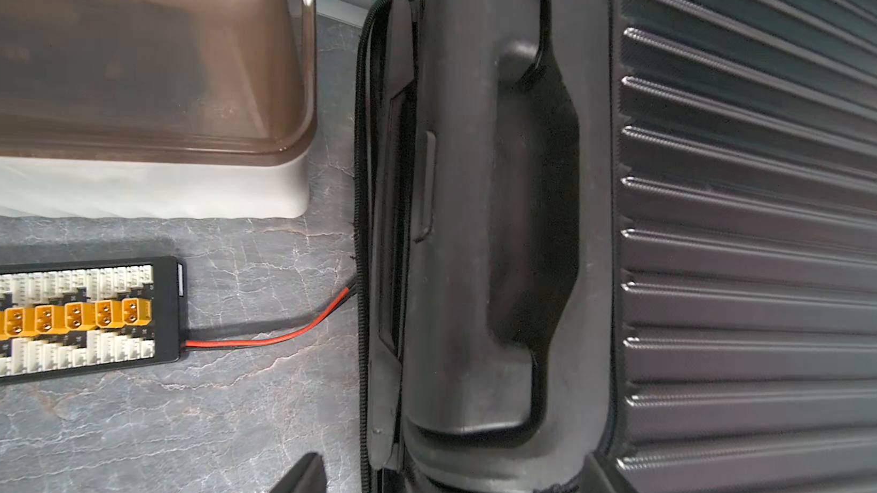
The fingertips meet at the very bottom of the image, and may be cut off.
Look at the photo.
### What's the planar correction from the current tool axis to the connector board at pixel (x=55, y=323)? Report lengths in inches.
9.1in to the left; 1.2in down

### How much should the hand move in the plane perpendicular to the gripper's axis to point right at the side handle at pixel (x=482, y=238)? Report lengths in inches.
0.5in to the right; 1.6in up

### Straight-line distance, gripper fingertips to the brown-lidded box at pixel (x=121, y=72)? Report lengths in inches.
6.1in

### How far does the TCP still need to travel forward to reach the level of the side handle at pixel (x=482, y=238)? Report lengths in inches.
2.3in

